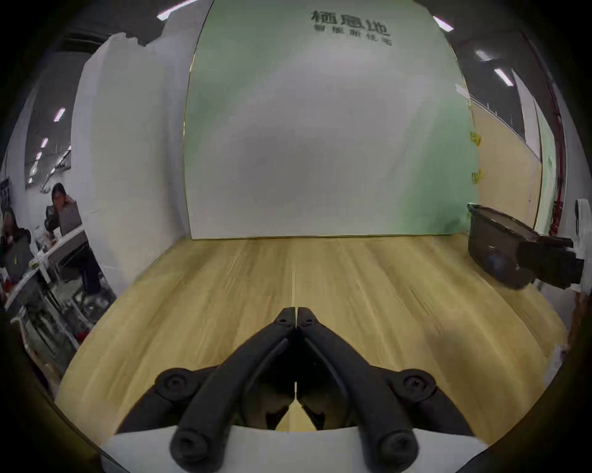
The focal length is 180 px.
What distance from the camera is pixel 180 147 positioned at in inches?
14.26

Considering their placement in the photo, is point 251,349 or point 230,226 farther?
point 230,226

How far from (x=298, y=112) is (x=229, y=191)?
28.8 centimetres

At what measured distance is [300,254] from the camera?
1.381ft

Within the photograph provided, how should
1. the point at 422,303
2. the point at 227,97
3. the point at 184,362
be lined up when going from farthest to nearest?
the point at 227,97 → the point at 422,303 → the point at 184,362

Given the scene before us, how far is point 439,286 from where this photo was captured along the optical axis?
0.277 meters

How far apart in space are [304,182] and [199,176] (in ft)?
0.955

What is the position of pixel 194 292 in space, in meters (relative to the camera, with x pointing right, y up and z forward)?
(-0.201, -0.108, 0.299)

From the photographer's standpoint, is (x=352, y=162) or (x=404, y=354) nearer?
(x=404, y=354)

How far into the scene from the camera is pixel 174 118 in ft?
1.073

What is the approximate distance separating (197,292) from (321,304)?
0.237 metres

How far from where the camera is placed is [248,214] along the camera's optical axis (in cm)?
48.6

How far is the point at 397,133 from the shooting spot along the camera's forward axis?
0.409m

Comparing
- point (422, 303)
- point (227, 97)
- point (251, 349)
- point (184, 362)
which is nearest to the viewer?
point (251, 349)

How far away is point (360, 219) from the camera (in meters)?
0.499

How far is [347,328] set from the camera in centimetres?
22.8

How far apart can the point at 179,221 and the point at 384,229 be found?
0.610 meters

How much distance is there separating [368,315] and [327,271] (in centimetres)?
13.5

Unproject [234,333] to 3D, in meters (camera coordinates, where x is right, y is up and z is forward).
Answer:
(-0.091, -0.142, 0.223)

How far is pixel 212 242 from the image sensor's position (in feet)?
1.612

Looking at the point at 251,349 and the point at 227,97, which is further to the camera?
the point at 227,97

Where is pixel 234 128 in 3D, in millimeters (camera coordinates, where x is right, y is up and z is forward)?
(-168, 295, 399)

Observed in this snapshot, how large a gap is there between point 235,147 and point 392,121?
46.2 cm
